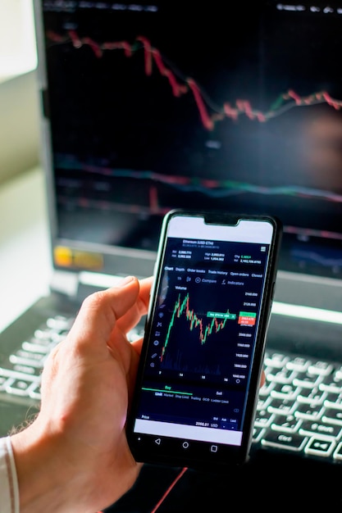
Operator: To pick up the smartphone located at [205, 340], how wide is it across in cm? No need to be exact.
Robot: 7 cm
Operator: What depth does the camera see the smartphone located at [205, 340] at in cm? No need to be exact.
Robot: 66 cm
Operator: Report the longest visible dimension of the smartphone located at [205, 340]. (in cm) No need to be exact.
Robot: 15 cm
